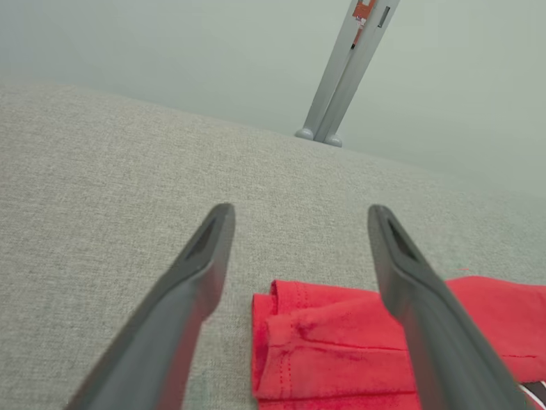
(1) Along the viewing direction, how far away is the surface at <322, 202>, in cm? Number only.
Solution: 29.4
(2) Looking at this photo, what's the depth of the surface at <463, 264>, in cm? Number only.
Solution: 28.6
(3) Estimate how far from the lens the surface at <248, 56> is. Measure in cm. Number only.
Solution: 60.4
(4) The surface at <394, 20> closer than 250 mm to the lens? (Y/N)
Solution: N
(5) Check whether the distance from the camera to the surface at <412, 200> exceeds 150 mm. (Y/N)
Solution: Y
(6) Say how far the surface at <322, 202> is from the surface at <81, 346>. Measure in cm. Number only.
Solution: 19.9
